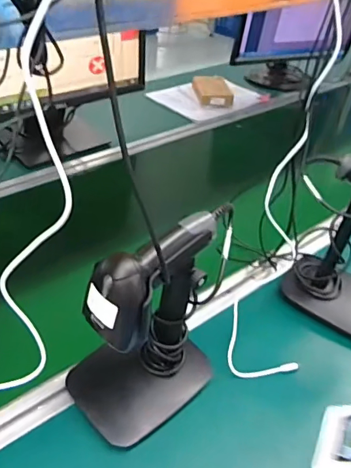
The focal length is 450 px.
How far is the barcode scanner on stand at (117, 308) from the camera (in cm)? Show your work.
Opposite edges: (215, 213), (113, 446)
Actual size ≈ 27.4 cm
Size in the image = √((215 - 113)² + (446 - 213)²) = 254 px
Depth = focal length × actual size / size in the image = 450 × 27.4 / 254 = 48.5 cm
